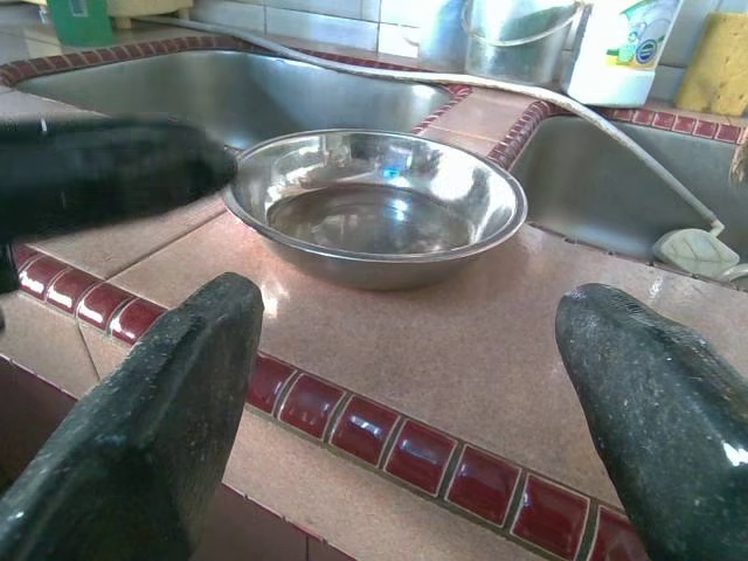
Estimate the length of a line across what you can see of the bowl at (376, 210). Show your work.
Actual size ≈ 12.9 cm
Endpoints: (225, 198), (521, 222)
Size in the image = √((521 - 225)² + (222 - 198)²) = 297 px
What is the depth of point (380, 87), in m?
0.585
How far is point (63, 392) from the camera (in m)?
0.237
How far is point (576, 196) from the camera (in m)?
0.539
